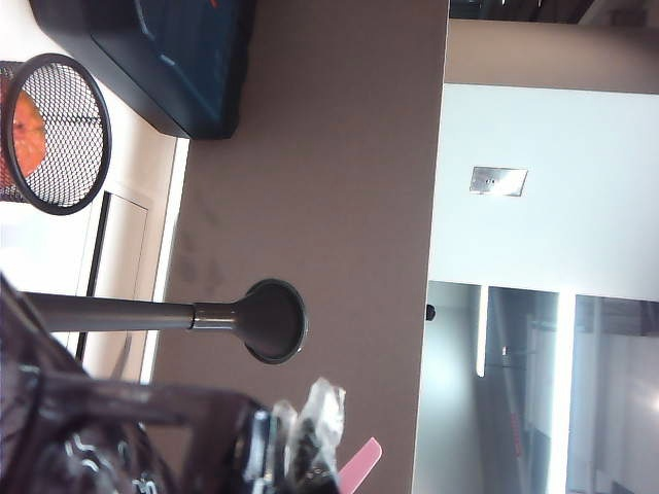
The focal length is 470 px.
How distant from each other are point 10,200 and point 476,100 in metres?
1.951

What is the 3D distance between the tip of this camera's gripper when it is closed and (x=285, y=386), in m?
0.486

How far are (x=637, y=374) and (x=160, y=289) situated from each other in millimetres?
3337

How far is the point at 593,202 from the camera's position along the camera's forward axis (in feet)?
6.653

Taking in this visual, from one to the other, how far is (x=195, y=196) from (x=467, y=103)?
162.8cm

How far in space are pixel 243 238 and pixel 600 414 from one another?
356.8 centimetres

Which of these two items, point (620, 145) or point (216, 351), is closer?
point (216, 351)

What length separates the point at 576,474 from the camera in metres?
3.464

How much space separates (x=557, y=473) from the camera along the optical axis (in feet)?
11.839

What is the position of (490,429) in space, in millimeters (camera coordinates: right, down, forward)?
(1456, 1730, 4415)

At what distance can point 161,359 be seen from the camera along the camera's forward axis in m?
0.589

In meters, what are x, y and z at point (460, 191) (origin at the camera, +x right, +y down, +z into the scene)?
(0.562, -0.240, 2.100)

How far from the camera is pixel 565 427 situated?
11.768 feet

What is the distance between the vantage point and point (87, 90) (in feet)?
0.970

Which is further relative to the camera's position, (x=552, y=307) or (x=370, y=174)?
(x=552, y=307)

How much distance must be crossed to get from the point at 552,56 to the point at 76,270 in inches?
80.36

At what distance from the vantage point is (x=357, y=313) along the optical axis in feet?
1.849

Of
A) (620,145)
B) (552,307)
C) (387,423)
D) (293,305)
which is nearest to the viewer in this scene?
(293,305)

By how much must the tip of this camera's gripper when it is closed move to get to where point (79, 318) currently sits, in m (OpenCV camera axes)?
(-0.113, -0.002, 0.130)

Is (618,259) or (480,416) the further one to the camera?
(480,416)

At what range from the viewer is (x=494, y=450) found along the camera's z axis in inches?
172.65

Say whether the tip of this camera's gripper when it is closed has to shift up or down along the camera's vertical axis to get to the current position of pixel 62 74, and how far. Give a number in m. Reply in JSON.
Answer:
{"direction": "up", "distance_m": 0.136}

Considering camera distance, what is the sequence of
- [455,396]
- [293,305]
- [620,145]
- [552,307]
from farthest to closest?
[455,396] → [552,307] → [620,145] → [293,305]

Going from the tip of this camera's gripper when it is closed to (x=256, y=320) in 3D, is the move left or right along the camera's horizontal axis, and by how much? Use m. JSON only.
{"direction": "left", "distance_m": 0.040}

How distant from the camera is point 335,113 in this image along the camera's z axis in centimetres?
60.4

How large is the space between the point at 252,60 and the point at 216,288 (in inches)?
12.10

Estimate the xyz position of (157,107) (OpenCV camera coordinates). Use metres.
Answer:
(-0.186, -0.144, 0.491)
